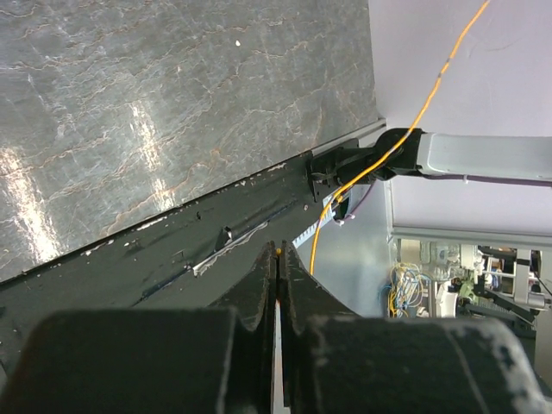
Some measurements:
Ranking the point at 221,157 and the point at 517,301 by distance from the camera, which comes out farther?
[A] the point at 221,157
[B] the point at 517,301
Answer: [B] the point at 517,301
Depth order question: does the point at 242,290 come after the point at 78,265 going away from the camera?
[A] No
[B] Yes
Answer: [A] No
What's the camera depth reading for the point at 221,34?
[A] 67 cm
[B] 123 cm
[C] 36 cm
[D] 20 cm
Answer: [C] 36 cm
